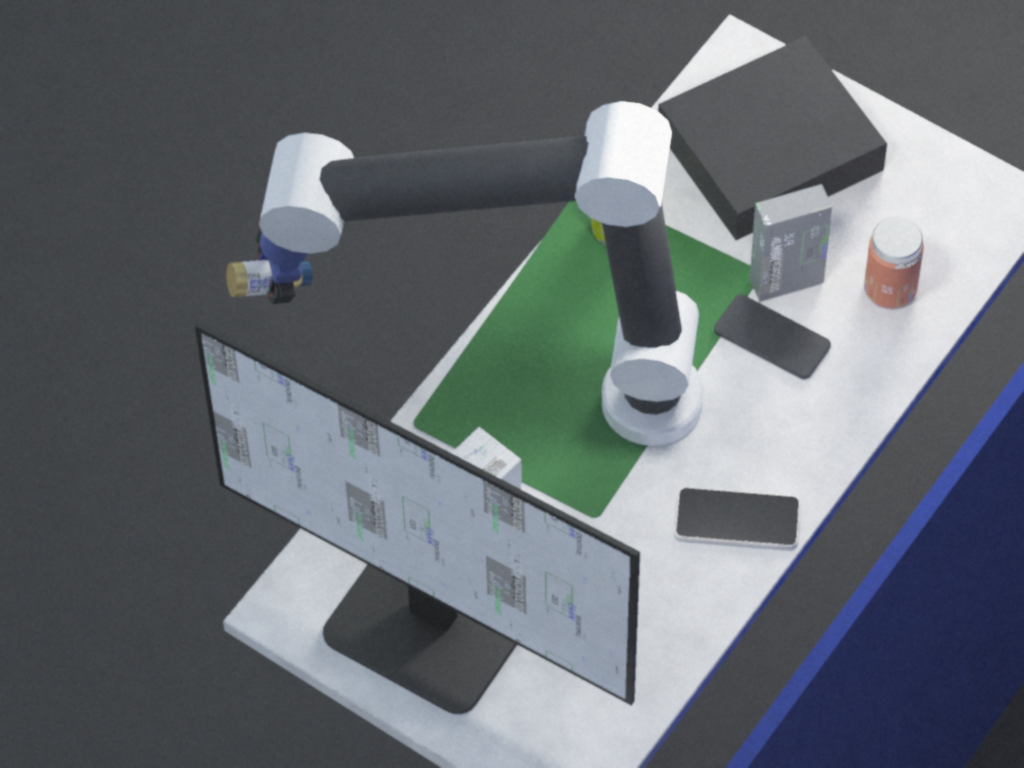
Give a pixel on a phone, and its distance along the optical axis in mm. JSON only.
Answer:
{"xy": [772, 336], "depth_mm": 4708}

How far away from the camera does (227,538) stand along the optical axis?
5.521m

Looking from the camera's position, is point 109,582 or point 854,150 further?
point 109,582

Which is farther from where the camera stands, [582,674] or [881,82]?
[881,82]

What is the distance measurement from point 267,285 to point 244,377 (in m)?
0.322

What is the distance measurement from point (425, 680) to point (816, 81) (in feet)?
3.337

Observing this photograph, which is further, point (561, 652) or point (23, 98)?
point (23, 98)

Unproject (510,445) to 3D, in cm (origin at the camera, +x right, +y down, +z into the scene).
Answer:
(-0.2, 7.9, 463.5)

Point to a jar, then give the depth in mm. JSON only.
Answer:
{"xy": [894, 262], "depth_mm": 4649}

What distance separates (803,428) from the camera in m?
4.645

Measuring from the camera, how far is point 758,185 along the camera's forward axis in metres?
4.770

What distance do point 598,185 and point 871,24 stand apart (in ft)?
6.423

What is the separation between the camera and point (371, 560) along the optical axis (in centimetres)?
441.7

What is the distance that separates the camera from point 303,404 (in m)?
4.185

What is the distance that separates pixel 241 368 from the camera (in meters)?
4.203

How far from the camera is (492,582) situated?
4.274 m

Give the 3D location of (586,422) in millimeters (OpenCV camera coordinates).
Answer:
(96, 50, 4652)

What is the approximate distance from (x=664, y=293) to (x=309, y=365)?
4.536ft

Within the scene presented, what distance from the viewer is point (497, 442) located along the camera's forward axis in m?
4.491
